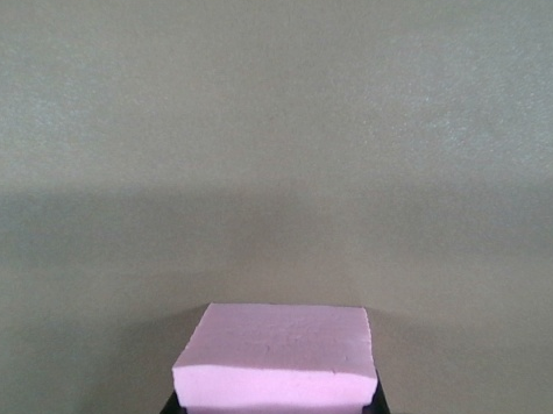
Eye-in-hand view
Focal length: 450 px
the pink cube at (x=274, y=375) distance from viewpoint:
12 cm.
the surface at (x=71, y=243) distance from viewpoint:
18 cm.
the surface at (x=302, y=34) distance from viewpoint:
17 cm.
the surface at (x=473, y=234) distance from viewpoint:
17 cm.
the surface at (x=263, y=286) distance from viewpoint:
18 cm.
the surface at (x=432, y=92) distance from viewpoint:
17 cm.
